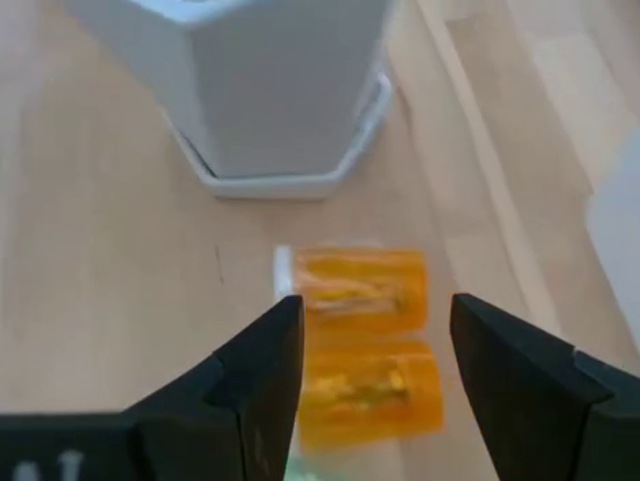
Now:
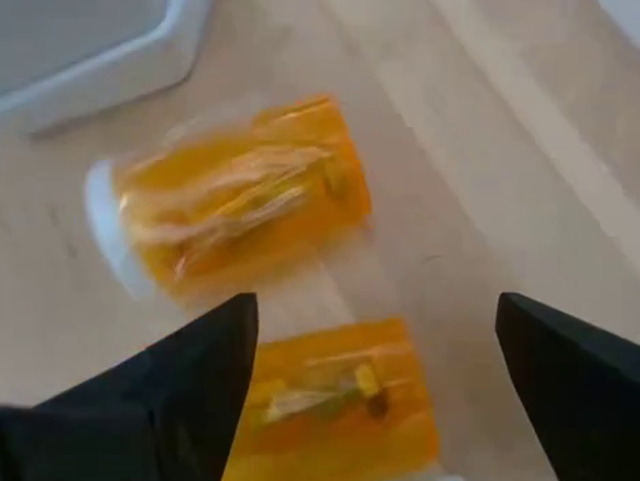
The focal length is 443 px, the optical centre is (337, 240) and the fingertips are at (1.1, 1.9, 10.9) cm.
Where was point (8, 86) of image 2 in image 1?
[229, 175]
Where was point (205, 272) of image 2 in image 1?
[330, 328]
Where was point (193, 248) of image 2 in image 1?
[325, 313]
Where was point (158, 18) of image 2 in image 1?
[330, 169]
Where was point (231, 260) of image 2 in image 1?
[344, 326]
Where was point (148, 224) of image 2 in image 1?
[304, 293]
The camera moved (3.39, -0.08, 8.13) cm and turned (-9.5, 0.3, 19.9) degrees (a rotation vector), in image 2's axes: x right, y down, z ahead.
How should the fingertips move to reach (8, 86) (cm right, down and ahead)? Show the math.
In image 1: (229, 175)
Lens distortion: small
Corrected for the turn = (229, 175) rotated by (9.5, -0.3, -19.9) degrees = (194, 142)
Disparity in x = 194 − 8 = 186 px
Pixels from centre = 194 − 337 = -143 px
Depth = (focal length × move right − pixels from centre × move ahead) ÷ disparity = (443 × 3.39 − (-143) × 8.13) ÷ 186 = (1501.77 − (-1162.59)) ÷ 186 = 2664.36 ÷ 186 = 14.3 cm
Right of the camera ≈ -10.8 cm
Down from the camera ≈ -5.0 cm
Offset = (right, down, depth) − fingertips = (-10.8, -5.0, 14.3) − (1.1, 1.9, 10.9) = (-11.9, -6.9, 3.4) cm
Would closing now pinch that exact spot? no
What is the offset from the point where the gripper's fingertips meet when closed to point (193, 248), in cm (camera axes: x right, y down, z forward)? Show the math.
In image 1: (325, 313)
Lens distortion: small
Corrected for the turn = (325, 313) rotated by (9.5, -0.3, -19.9) degrees = (336, 240)
Disparity in x = 336 − 193 = 143 px
Pixels from centre = 336 − 337 = -1 px
Depth = (focal length × move right − pixels from centre × move ahead) ÷ disparity = (443 × 3.39 − (-1) × 8.13) ÷ 143 = (1501.77 − (-8.13)) ÷ 143 = 1509.9 ÷ 143 = 10.6 cm
Right of the camera = (x − centre x) × depth ÷ focal length = (193 − 337) × 10.6 ÷ 443 = -3.4 cm
Down from the camera = (y − centre y) × depth ÷ focal length = (248 − 240) × 10.6 ÷ 443 = 0.2 cm
Offset = (right, down, depth) − fingertips = (-3.4, 0.2, 10.6) − (1.1, 1.9, 10.9) = (-4.5, -1.7, -0.3) cm
Would closing now pinch that exact spot? maybe
